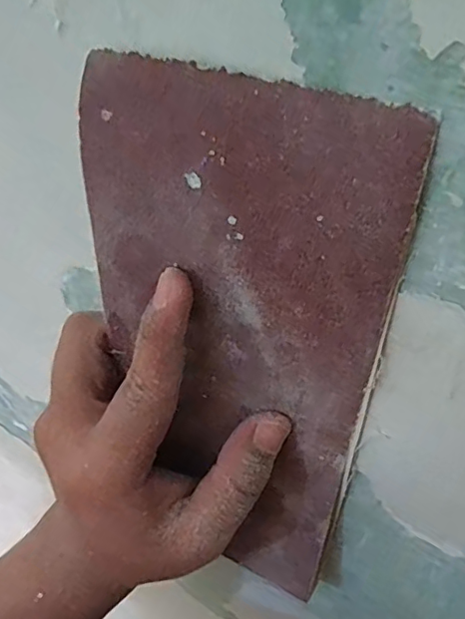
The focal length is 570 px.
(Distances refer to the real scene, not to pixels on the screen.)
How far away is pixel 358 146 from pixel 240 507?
14.4 centimetres

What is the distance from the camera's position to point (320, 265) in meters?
0.17

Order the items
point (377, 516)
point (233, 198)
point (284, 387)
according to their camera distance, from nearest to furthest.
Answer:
1. point (233, 198)
2. point (284, 387)
3. point (377, 516)

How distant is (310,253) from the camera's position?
0.17 metres

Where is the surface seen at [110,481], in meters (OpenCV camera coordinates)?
(-0.046, 0.065, 0.212)

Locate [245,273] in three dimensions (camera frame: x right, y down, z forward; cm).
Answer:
(0.4, -1.1, 18.4)

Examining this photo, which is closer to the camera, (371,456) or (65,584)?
(371,456)

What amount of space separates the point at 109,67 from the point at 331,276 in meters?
0.09

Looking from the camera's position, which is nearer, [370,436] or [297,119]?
[297,119]

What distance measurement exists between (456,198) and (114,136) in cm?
9.7

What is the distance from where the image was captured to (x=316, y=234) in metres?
0.17

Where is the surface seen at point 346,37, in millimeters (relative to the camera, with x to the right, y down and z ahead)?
(26, -62, 136)

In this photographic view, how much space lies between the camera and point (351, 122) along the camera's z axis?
0.476 ft

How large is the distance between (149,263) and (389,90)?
0.09 m

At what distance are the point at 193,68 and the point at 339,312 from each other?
81 millimetres

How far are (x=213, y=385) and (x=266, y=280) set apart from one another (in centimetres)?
6.3

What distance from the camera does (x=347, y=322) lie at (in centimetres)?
18.2

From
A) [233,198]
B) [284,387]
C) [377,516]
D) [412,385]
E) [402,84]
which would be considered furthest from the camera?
[377,516]

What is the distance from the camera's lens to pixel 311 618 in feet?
1.18

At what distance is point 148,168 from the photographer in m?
0.17

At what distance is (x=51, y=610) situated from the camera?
269 mm

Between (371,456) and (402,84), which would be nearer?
(402,84)

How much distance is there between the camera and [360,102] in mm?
142
